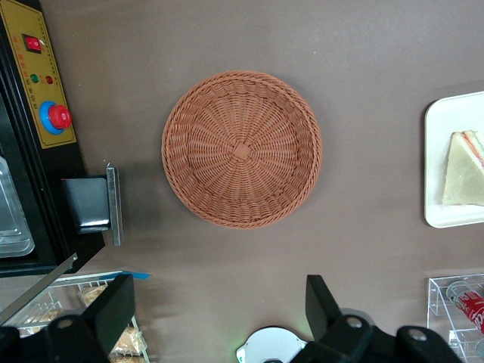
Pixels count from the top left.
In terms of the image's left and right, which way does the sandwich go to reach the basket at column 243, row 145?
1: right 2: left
2: left
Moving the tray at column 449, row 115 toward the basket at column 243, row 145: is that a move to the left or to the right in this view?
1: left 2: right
1: left
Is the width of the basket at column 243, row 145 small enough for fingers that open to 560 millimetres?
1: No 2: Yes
2: Yes
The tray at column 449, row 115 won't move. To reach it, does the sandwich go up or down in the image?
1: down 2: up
2: up
